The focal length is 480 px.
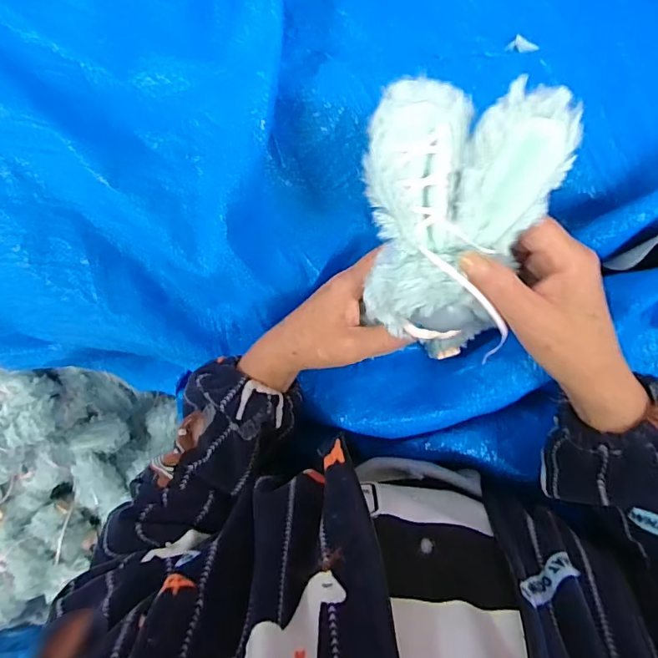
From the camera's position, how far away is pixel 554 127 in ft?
0.78

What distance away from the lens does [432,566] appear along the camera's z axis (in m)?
0.29

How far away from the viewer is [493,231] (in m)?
0.28

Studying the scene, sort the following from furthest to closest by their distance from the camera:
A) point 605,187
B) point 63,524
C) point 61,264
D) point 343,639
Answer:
1. point 63,524
2. point 61,264
3. point 605,187
4. point 343,639

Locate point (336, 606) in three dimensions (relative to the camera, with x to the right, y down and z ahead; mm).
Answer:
(4, 138, 238)

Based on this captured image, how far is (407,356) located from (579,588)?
206mm

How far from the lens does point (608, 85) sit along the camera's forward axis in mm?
385

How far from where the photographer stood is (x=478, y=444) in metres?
0.40

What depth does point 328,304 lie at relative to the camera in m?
0.34

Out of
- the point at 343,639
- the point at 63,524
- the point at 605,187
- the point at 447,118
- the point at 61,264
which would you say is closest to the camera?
the point at 343,639

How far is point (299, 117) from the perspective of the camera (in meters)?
0.40

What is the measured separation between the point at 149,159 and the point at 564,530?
1.358 ft

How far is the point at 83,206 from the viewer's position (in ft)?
1.35

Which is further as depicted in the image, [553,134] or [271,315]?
[271,315]

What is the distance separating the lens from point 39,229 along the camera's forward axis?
1.340 ft

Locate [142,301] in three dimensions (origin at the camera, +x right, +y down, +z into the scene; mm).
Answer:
(-165, -24, 423)

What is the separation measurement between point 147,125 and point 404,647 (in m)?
0.41

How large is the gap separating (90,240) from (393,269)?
279mm

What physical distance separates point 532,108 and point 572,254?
0.08 meters

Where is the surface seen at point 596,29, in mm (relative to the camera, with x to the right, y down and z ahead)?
(217, -243, 388)

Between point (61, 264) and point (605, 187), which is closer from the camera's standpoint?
point (605, 187)

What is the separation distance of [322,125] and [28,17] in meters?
0.26

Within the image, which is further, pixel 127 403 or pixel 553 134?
pixel 127 403
